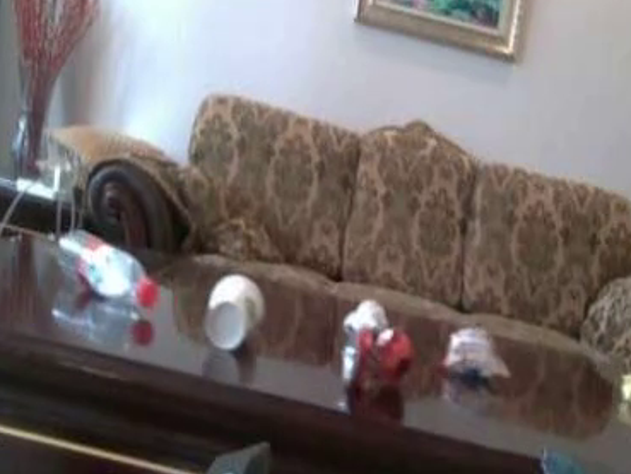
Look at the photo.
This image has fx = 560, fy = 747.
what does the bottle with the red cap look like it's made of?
it looks like it's made of clear plastic.
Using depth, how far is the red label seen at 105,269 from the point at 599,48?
8.7 feet or so.
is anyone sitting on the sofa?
no, the sofa is empty.
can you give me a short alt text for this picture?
a bottle, a white cup and some crumpled items lie on a dark shiny table in front of a patterned sofa.
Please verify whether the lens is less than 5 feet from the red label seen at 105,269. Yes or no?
yes
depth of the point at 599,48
It's 9.1 feet away.
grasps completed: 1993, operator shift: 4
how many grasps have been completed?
1993 grasps
